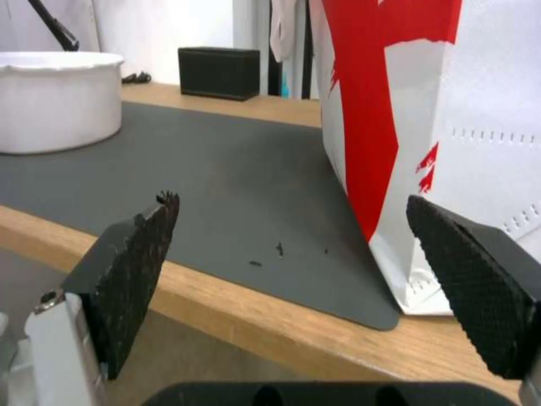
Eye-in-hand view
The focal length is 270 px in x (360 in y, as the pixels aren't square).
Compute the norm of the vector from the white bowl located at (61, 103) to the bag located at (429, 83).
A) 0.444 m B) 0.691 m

A)

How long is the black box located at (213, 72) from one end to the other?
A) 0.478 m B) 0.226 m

B)

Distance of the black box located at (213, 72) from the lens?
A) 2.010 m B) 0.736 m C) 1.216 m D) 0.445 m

B)

